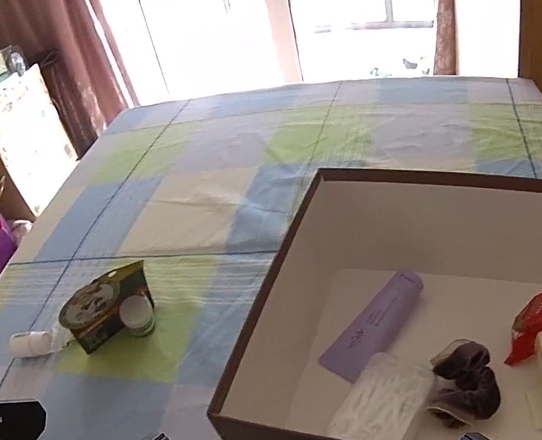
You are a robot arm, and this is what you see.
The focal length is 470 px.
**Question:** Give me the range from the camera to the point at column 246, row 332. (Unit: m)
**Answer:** I'd say 0.281m.

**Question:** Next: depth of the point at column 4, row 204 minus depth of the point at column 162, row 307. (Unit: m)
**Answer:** Estimated 0.796m.

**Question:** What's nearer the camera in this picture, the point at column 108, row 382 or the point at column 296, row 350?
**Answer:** The point at column 296, row 350.

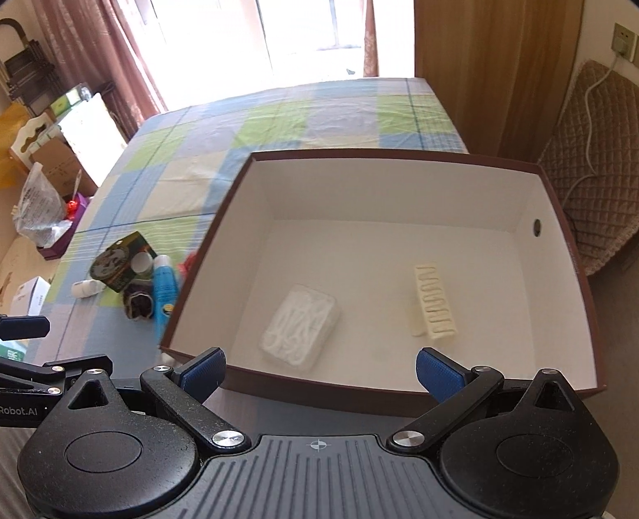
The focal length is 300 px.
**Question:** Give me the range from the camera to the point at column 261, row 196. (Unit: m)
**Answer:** I'd say 0.376m.

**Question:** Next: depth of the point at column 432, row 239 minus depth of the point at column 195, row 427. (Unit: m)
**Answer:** Estimated 0.307m.

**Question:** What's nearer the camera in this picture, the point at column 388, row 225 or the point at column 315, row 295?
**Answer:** The point at column 315, row 295.

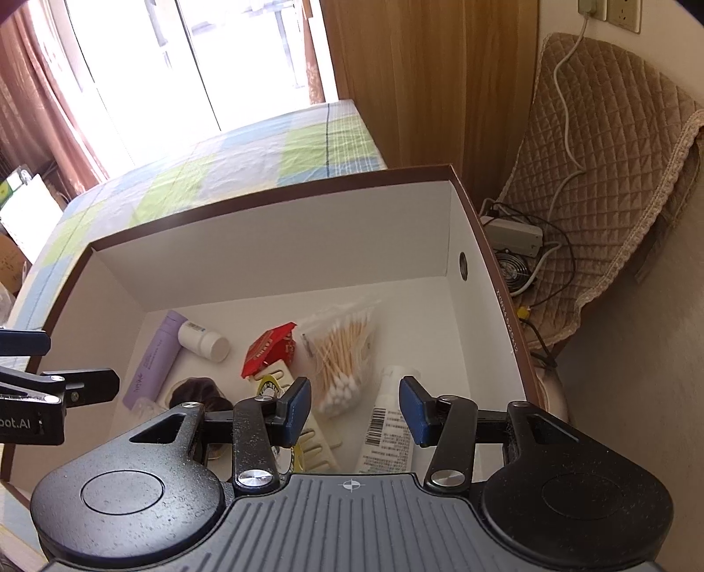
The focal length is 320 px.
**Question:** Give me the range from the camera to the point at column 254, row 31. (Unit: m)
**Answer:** I'd say 2.007m.

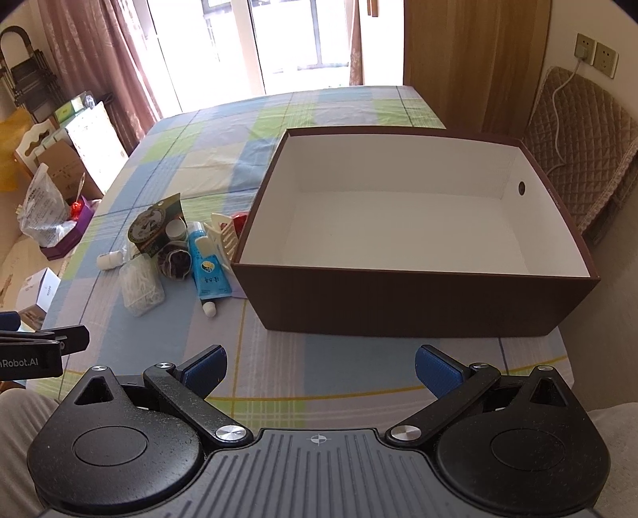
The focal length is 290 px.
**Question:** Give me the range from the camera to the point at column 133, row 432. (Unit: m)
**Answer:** I'd say 0.050m.

